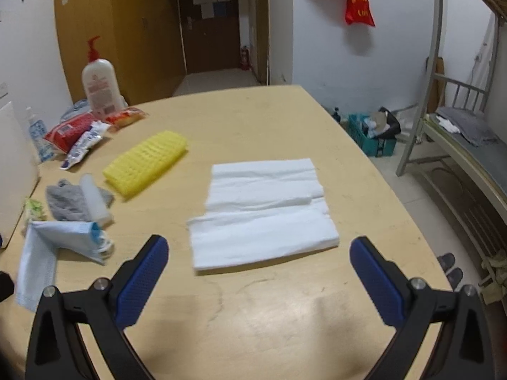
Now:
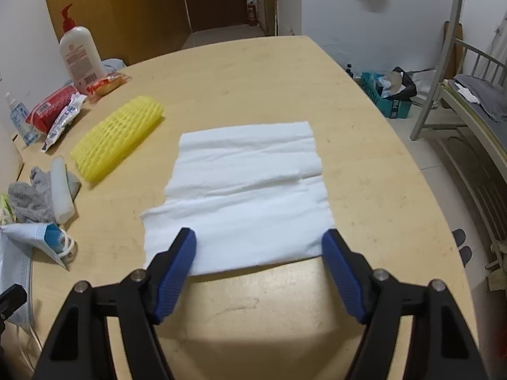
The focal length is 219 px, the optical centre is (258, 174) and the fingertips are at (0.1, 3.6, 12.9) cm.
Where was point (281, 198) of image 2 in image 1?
[297, 212]
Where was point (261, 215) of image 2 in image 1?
[283, 223]
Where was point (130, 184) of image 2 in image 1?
[166, 199]
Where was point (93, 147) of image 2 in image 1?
[131, 167]
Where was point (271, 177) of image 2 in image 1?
[290, 199]
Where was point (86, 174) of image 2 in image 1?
[125, 188]
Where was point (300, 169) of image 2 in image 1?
[308, 192]
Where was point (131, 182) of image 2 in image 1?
[166, 198]
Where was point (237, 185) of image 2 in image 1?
[263, 203]
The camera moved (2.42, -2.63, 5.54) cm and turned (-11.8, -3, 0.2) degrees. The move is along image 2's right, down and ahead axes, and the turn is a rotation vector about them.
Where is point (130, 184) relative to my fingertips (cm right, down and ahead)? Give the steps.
Same point in image 1: (166, 199)
Lens distortion: too large to triangulate
Estimated depth: about 16.5 cm
Right of the camera: about -11.1 cm
Down from the camera: about 0.9 cm
Offset = (right, down, depth) - fingertips = (-11.1, 0.9, 16.5) - (0.1, 3.6, 12.9) = (-11.2, -2.7, 3.6) cm
Between the fingers? no
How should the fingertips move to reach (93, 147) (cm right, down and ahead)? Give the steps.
Same point in image 1: (131, 167)
Lens distortion: too large to triangulate
Estimated depth: about 16.5 cm
Right of the camera: about -15.9 cm
Down from the camera: about -2.6 cm
Offset = (right, down, depth) - fingertips = (-15.9, -2.6, 16.5) - (0.1, 3.6, 12.9) = (-16.0, -6.2, 3.6) cm
Between the fingers? no
